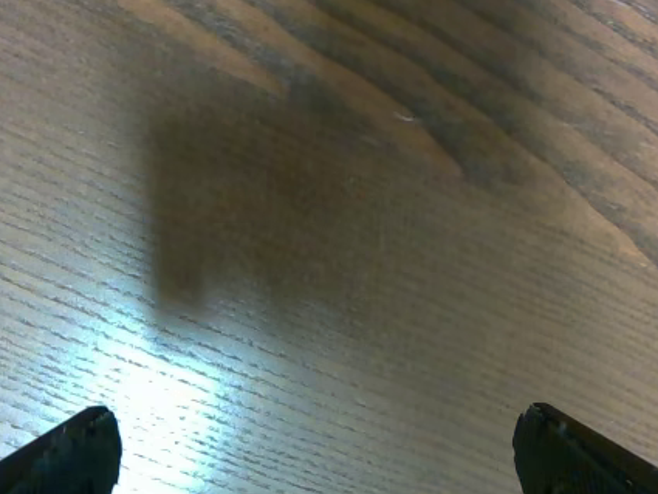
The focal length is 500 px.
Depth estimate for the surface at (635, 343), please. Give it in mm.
176 millimeters

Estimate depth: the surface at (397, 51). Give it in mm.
152 millimeters

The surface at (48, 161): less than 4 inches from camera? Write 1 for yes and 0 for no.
0

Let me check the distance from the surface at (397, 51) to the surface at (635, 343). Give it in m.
0.13 meters

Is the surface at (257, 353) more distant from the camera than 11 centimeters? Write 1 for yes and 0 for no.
1

